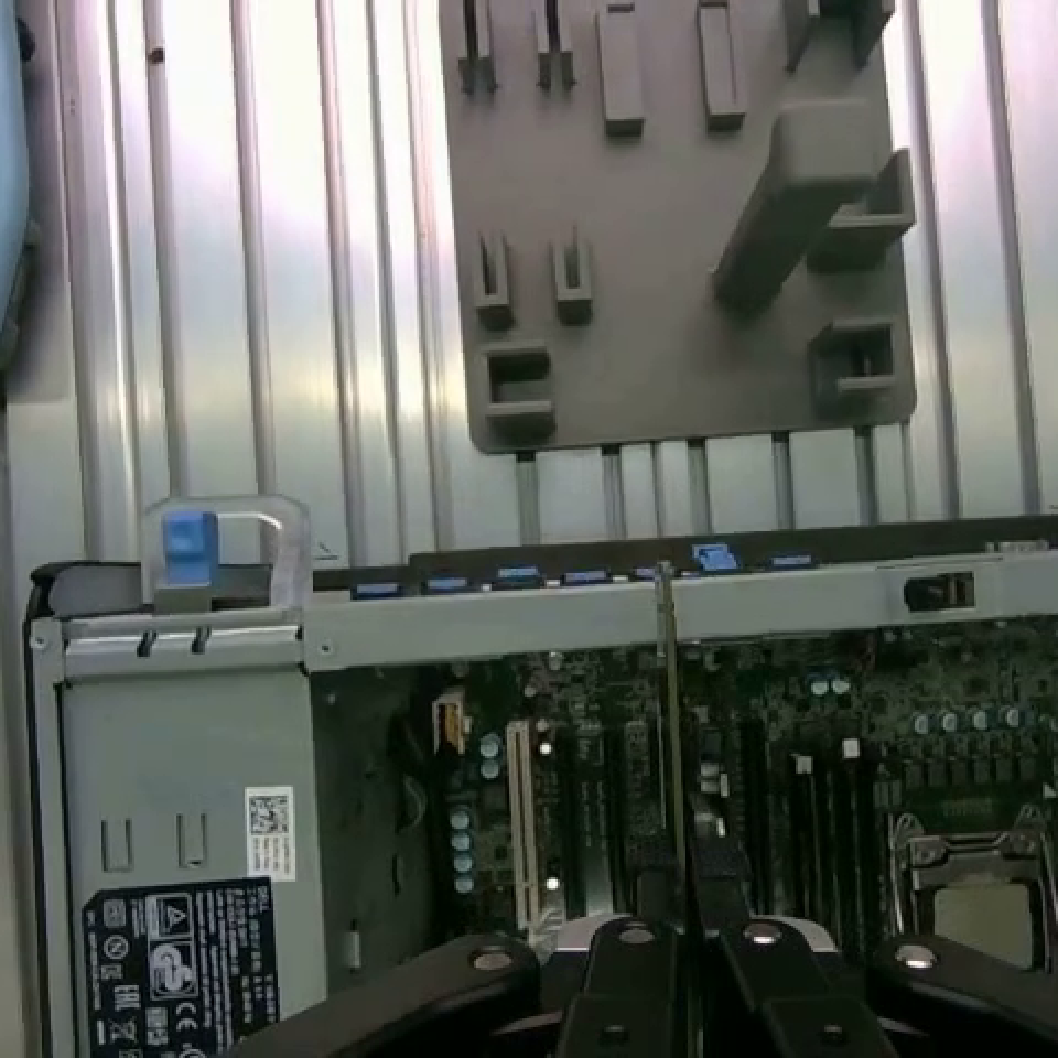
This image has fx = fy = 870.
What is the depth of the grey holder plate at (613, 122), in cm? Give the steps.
Physical size: about 20.0 cm
Opposite edges: (458, 227), (909, 195)
Size in pixels = sqrt((909 - 458)^2 + (227 - 195)^2) = 452 px
Depth = focal length * physical size / size in pixels = 870 * 20.0 / 452 = 38.5 cm
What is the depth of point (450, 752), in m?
0.353
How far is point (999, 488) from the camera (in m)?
0.412
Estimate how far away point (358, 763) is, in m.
0.276
